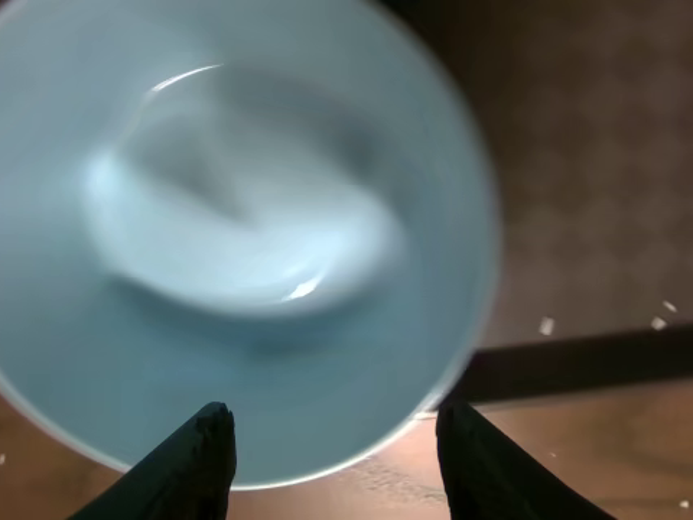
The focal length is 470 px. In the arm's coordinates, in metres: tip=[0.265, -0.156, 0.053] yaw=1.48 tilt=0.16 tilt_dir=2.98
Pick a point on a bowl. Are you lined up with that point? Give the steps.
Bowl: pixel (207, 207)
Going straight down, the gripper lands at: (327, 314)
Offset right in the picture ≈ -0.036 m
Offset up in the picture ≈ 0.034 m
Picture right, in the arm's axes = (cos(yaw), sin(yaw)) = (cos(1.48), sin(1.48)) = (0.091, 0.996)
Picture up, in the arm's axes = (-sin(yaw), cos(yaw)) = (-0.996, 0.091)
Move = offset right × picture right + offset up × picture up = -0.036 × (0.091, 0.996) + 0.034 × (-0.996, 0.091) = (-0.037, -0.033) m
Goal = tip + move = (0.265, -0.156) + (-0.037, -0.033) = (0.228, -0.189) m
Distance to move = √((-0.037)² + (-0.033)²) = 0.050 m
Lined up (within 0.02 m)? 0.050 ≥ 0.02, so no
